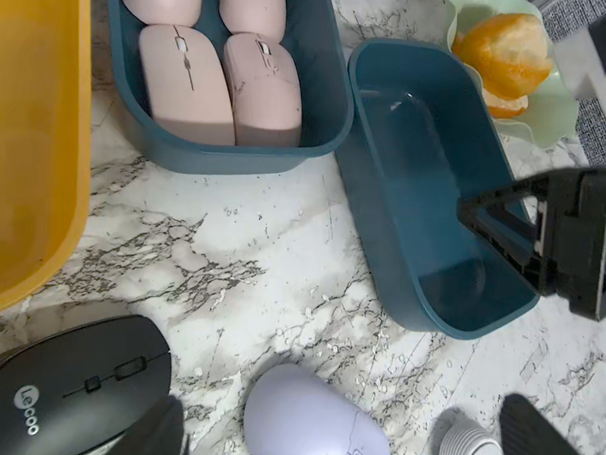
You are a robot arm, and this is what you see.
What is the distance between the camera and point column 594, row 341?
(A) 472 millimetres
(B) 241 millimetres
A
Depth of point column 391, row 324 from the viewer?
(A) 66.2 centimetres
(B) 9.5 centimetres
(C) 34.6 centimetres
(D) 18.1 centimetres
C
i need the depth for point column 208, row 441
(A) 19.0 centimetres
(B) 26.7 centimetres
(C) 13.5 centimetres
B
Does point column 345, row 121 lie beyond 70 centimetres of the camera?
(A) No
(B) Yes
A
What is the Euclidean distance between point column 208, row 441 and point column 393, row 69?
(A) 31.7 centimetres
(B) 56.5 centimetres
A
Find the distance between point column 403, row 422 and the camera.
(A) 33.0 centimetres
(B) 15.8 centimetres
A
